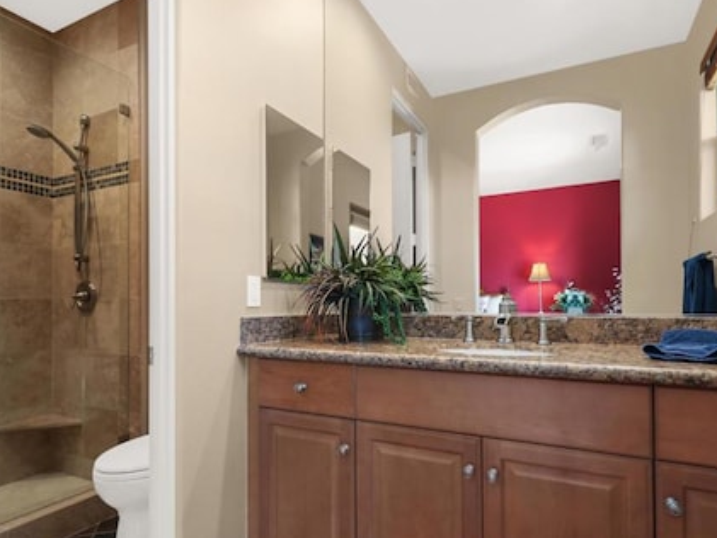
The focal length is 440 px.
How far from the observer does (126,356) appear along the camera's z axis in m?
2.29

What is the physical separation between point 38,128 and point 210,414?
2.10 meters

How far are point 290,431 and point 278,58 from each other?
4.62ft

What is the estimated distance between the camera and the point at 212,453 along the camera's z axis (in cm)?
138

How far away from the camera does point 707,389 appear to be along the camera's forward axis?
945 millimetres

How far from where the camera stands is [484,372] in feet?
3.79

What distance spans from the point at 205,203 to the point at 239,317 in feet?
1.32

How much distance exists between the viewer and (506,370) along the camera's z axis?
3.68 ft

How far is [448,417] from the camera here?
3.93 feet

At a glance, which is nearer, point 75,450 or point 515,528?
point 515,528

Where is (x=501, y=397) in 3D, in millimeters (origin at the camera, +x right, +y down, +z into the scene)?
(370, 337, 1140)

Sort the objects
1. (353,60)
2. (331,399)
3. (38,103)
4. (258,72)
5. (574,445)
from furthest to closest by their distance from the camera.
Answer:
(38,103) → (353,60) → (258,72) → (331,399) → (574,445)

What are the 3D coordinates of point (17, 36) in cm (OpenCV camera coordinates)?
(-184, -124, 244)

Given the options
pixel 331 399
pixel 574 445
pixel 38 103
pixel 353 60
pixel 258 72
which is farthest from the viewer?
pixel 38 103

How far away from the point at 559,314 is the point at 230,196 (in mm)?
1265

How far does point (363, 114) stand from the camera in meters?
2.10

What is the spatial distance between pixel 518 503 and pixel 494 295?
85 centimetres

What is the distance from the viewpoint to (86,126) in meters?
2.47

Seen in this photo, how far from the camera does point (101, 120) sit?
245 cm

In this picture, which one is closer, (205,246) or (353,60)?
(205,246)

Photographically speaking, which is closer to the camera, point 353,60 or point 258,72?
point 258,72

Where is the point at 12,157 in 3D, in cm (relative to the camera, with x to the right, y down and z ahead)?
(-185, -59, 237)

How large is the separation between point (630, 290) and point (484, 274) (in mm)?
505
